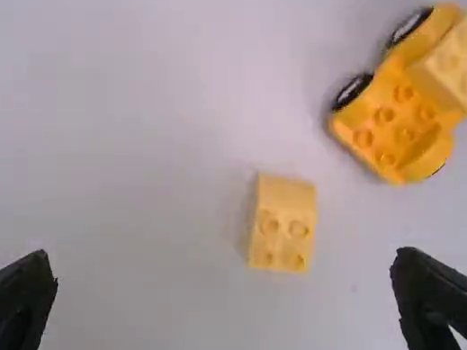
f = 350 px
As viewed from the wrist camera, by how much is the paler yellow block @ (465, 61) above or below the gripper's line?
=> 3.4 cm up.
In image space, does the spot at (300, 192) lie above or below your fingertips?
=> Above.
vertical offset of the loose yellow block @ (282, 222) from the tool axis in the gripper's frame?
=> 4.4 cm down.
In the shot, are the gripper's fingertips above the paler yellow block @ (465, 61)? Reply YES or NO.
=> NO.
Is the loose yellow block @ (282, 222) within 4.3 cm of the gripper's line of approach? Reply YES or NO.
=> NO.
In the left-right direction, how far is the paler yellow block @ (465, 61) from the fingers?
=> 11.6 cm to the right.
